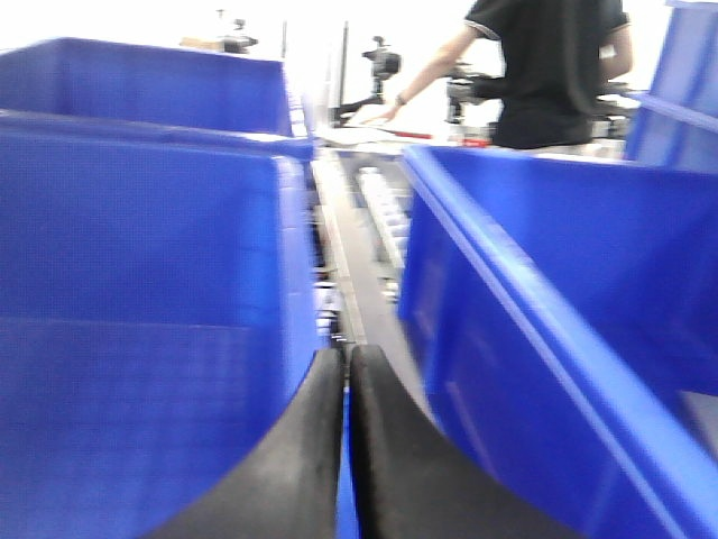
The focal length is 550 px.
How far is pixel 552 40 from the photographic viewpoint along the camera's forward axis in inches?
61.99

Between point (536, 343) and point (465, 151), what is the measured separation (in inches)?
10.95

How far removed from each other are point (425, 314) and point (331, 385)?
354 millimetres

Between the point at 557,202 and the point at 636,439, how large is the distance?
362mm

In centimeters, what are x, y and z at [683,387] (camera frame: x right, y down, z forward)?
(29.9, 12.5, 49.0)

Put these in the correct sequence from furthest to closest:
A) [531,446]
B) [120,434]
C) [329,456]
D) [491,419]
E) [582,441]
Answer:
[120,434]
[491,419]
[531,446]
[582,441]
[329,456]

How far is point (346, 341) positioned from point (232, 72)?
50.9 centimetres

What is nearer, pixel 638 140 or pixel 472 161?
pixel 472 161

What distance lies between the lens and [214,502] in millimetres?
64

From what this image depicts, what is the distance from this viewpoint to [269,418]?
0.383m

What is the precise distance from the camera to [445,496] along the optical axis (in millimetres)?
67

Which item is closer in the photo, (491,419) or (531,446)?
(531,446)

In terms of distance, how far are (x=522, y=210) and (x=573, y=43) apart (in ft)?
4.307

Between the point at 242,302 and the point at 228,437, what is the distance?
126mm

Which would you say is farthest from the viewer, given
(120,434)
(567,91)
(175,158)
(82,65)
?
(567,91)

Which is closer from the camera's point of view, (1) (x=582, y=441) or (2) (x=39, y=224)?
(1) (x=582, y=441)

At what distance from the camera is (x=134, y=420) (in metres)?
0.373

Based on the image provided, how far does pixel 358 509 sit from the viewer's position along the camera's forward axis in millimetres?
89

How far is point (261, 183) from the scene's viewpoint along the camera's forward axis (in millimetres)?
425

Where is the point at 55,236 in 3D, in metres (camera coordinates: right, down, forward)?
(-0.220, -0.008, 0.425)

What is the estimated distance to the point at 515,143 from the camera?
1.750m

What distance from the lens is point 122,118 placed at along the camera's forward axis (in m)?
0.813

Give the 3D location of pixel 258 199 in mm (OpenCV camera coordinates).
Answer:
(-67, -37, 430)
